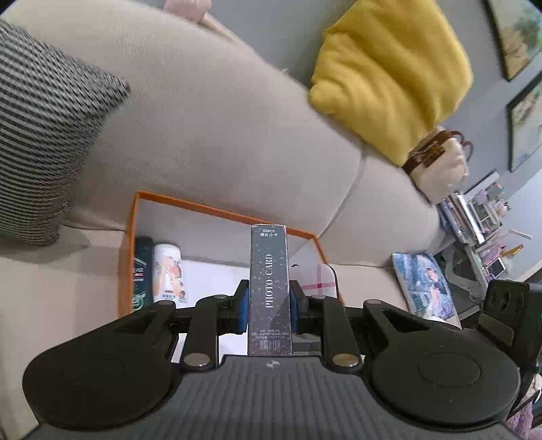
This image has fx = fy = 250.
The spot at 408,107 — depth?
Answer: 433 millimetres.
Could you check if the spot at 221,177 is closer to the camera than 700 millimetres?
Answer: Yes.
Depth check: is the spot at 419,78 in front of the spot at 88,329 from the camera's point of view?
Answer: No.
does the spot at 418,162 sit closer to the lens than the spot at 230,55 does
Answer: No.
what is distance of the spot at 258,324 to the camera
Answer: 117 millimetres.
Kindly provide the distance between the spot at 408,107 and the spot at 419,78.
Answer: 72 millimetres.
